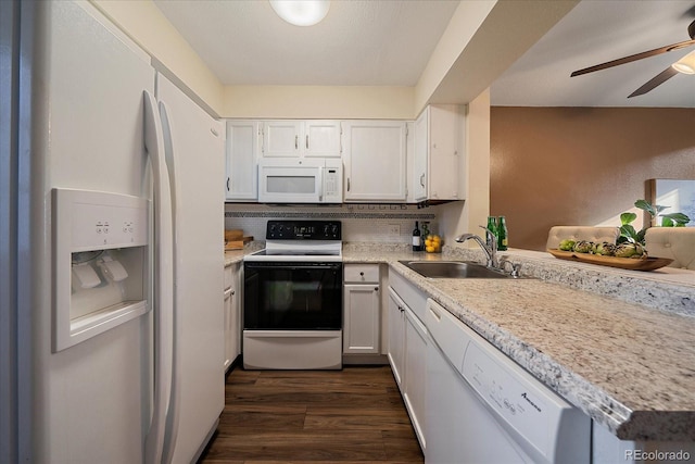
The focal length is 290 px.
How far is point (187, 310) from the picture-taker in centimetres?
113

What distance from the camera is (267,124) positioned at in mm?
2670

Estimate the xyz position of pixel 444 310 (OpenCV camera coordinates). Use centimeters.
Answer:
(31, 25, 94)

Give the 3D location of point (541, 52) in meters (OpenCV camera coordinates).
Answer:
(1.52, -1.41, 2.31)

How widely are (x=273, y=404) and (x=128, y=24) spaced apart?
2.29m

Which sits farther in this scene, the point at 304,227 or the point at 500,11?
the point at 304,227

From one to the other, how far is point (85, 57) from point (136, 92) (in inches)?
6.4

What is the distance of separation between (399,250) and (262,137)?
165 cm

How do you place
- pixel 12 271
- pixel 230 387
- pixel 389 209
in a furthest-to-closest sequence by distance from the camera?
pixel 389 209
pixel 230 387
pixel 12 271

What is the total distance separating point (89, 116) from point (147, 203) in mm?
242

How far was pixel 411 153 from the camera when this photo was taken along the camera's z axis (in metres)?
2.67

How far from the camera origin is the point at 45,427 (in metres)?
0.56

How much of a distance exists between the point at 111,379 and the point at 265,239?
7.38 ft

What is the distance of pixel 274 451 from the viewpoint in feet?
4.84

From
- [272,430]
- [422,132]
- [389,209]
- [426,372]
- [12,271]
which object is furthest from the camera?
[389,209]

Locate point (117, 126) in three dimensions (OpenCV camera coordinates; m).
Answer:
(-0.58, -0.26, 0.74)

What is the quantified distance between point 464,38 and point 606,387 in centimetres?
173

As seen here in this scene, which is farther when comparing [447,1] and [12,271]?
[447,1]

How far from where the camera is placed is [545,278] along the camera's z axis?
1291 mm

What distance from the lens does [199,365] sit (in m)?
1.25

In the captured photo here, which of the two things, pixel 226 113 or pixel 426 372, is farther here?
pixel 226 113

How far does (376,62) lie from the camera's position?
2309 mm

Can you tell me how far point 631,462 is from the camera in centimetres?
38
